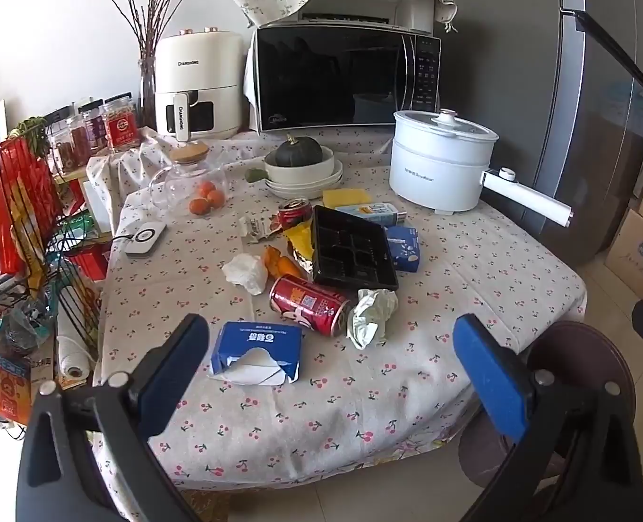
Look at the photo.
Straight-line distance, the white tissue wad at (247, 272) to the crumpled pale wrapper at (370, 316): 17 cm.
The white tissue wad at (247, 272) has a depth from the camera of 37 cm.
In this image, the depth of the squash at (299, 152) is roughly 56 cm.
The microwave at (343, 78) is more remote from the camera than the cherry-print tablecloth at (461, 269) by 14 cm.
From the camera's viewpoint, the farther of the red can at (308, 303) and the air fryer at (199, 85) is the air fryer.
